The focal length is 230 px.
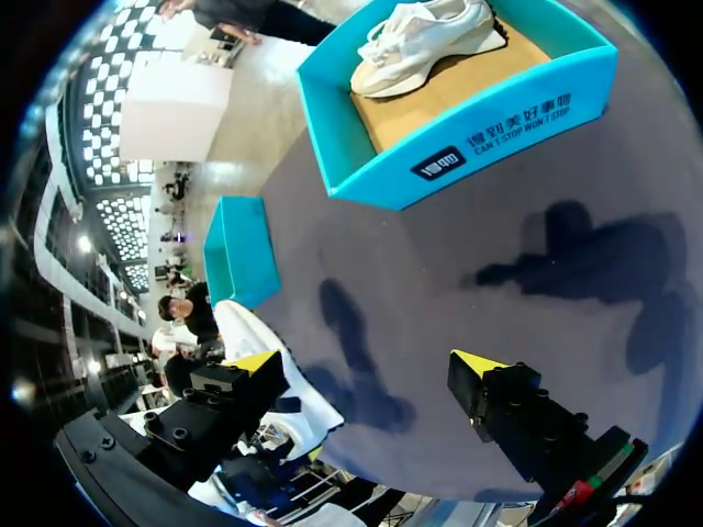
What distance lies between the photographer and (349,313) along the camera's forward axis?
44.4 cm

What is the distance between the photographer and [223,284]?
0.80 metres

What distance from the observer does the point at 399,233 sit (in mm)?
356

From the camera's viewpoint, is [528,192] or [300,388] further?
[300,388]

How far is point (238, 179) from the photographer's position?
285.3 centimetres

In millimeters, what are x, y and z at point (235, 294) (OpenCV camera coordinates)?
(-325, 61, 505)

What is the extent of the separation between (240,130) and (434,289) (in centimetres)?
417.1

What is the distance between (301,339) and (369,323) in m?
0.25

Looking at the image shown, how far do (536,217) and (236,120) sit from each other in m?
4.70

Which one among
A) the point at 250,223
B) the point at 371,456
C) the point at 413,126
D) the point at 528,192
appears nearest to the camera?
the point at 528,192

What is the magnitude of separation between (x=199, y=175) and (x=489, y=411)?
7.41 metres

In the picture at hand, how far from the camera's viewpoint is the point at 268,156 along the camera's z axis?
2230 mm

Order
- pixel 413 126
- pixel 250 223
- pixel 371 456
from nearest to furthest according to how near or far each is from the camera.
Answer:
pixel 413 126 < pixel 371 456 < pixel 250 223

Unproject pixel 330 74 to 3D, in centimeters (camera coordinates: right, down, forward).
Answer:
(-6.9, -36.7, 31.3)

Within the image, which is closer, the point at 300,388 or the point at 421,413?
the point at 300,388

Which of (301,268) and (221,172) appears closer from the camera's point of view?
(301,268)

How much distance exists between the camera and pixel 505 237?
0.833ft

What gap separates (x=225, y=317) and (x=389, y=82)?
0.45 meters

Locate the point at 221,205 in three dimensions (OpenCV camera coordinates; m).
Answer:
(-0.414, -0.183, 0.545)

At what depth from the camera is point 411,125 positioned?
0.31m

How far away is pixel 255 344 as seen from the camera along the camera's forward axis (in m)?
0.29

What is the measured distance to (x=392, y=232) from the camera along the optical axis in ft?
1.19

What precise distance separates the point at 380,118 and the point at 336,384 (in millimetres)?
572
